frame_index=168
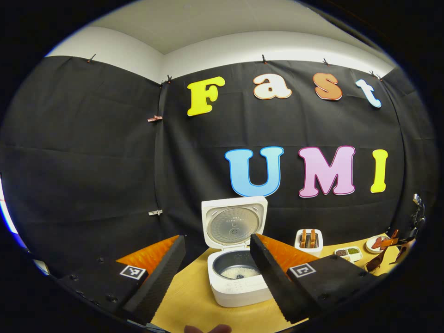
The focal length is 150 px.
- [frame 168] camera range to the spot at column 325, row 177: 66.4 centimetres
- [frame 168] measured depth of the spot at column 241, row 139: 83.5 centimetres
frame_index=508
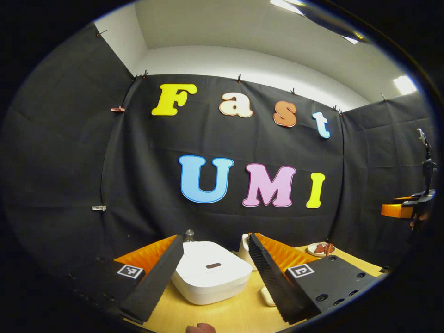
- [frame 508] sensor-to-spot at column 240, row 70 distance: 104.2 centimetres
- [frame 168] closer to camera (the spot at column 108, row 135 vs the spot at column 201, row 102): the spot at column 108, row 135
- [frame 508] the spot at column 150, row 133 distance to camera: 86.1 centimetres
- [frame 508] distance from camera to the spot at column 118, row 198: 75.4 centimetres
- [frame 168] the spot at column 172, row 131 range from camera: 95.6 centimetres
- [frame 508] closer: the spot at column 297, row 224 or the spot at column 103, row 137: the spot at column 103, row 137
